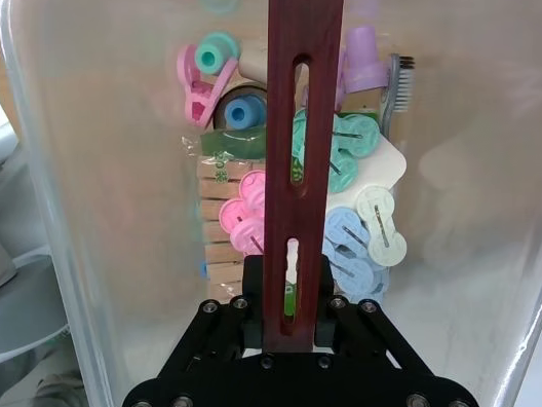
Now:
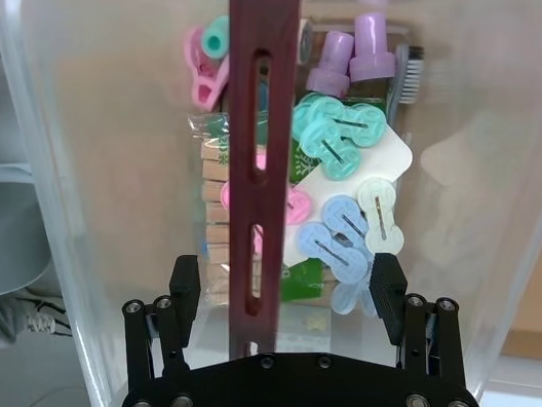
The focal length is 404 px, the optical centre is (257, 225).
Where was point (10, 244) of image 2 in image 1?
[41, 297]
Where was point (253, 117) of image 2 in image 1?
moved
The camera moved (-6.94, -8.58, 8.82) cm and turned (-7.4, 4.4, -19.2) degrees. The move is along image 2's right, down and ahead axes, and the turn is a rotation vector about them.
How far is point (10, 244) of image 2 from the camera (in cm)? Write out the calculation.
In image 1: (41, 297)
Lens distortion: small
Without the rotation = (41, 297) rotated by (7.4, -4.4, 19.2) degrees = (-3, 164)
Disparity in y = 164 - 244 = -80 px
Pixels from centre = 164 - 225 = -61 px
Depth = (focal length · move down - pixels from centre · move ahead) / disparity = (404 · (-8.58) - (-61) · 8.82) / (-80) = (-3466.32 - (-538.02)) / (-80) = -2928.3 / (-80) = 36.6 cm
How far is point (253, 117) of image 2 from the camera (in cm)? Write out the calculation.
In image 1: it moved, so can't triangulate
Depth by eye ≈ 11.1 cm
